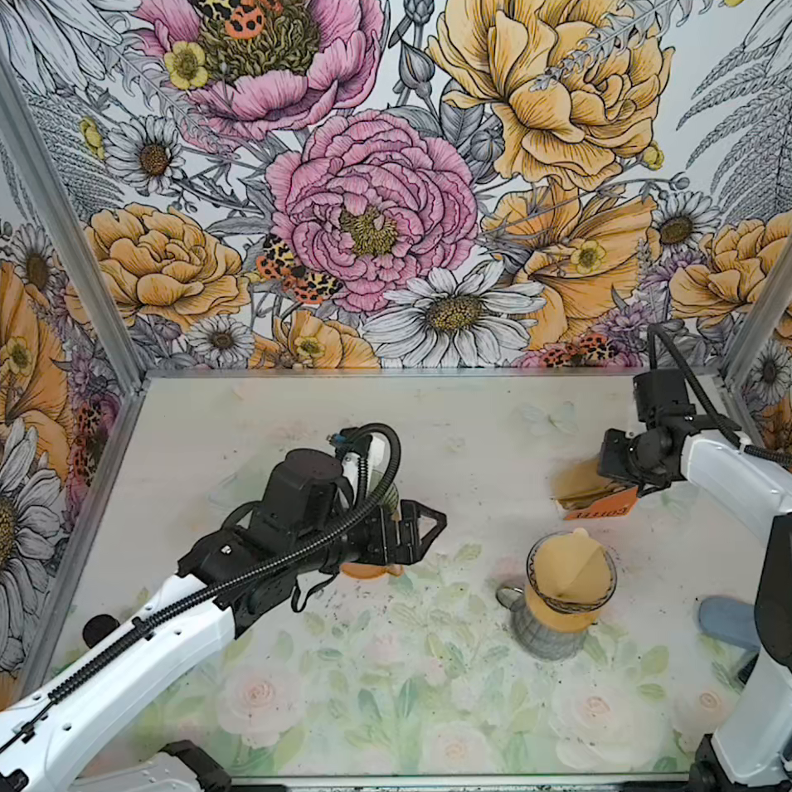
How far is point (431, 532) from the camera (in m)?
0.702
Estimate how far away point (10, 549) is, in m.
0.898
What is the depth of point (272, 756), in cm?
80.0
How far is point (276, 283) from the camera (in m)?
1.135
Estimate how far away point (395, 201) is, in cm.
101.8
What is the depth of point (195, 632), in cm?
49.5
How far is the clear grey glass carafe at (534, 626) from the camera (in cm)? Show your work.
Edge pixels: (494, 600), (574, 652)
True size ≈ 12.7 cm
Size in pixels = √((574 - 494)² + (652 - 600)²) = 95 px
Focal length ≈ 630 px
Depth = focal length · true size / size in pixels = 630 · 12.7 / 95 = 84.2 cm
